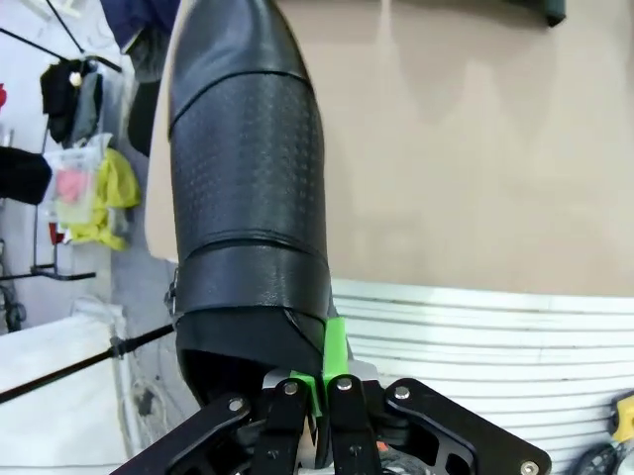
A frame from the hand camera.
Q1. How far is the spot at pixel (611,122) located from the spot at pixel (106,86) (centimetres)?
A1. 181.8

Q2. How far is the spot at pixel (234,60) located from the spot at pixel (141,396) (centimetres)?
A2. 182.0

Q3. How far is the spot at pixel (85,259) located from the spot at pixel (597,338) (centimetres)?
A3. 198.1

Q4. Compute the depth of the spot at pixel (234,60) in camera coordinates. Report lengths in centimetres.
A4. 15.2

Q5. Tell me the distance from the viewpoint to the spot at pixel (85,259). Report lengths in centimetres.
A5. 154.4

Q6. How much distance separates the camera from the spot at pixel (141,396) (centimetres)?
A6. 151.9

